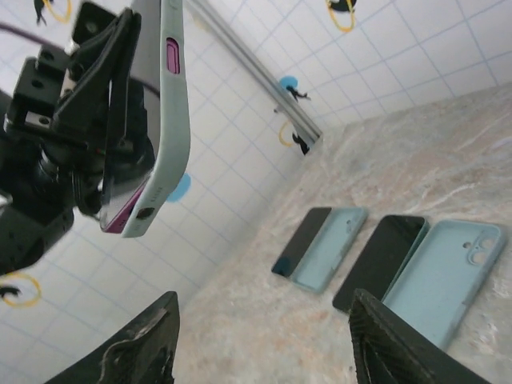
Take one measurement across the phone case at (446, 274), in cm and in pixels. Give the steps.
Actual size ≈ 7.3 cm
Opposite edges: (414, 256), (477, 292)
Apparent size = √((477 − 414)² + (292 − 256)²) = 73 px
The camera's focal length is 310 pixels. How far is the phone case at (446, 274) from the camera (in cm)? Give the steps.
Distance = focal length × actual size / apparent size = 310 × 7.3 / 73 = 31.0 cm
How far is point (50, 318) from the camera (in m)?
0.68
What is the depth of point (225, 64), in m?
0.82
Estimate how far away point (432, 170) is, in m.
0.44
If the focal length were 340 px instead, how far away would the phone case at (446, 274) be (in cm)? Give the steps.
Distance = focal length × actual size / apparent size = 340 × 7.3 / 73 = 34.0 cm
